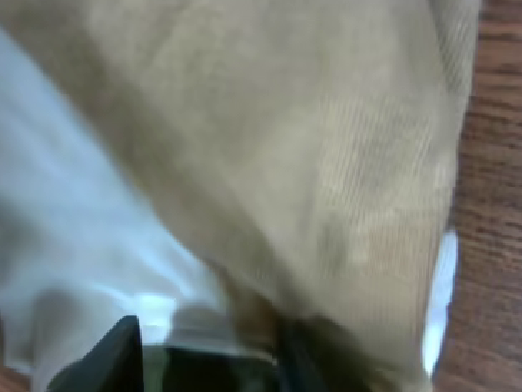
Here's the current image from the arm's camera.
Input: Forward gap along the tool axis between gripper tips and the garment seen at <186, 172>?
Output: ~19 mm
